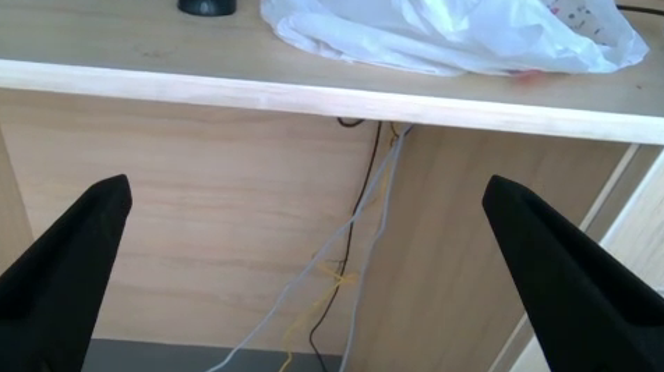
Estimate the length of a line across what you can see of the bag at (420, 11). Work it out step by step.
Physical span ≈ 27.7 cm
Endpoints: (261, 11), (618, 11)
Span in the image = 618 - 261 = 357 px
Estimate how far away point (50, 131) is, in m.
0.813
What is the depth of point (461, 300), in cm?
54.1
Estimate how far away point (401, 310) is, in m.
0.743
